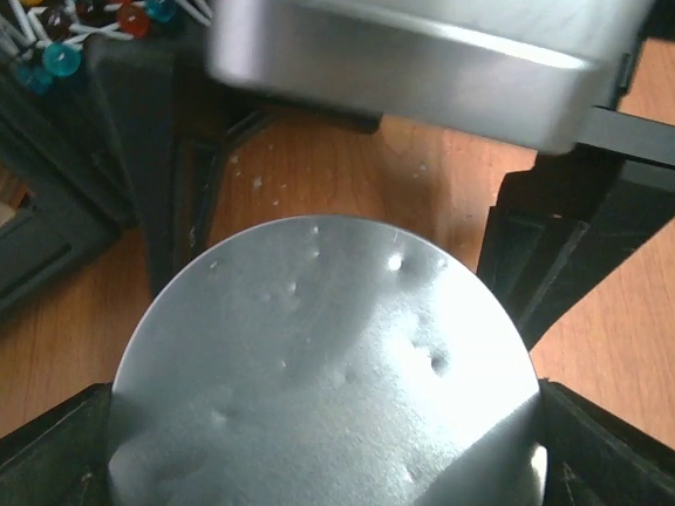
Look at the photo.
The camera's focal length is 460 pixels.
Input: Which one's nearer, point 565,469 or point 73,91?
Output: point 565,469
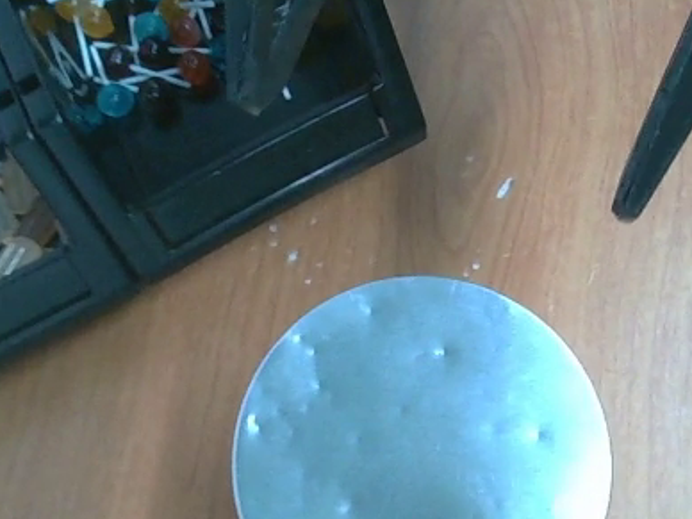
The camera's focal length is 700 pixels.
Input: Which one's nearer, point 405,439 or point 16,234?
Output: point 405,439
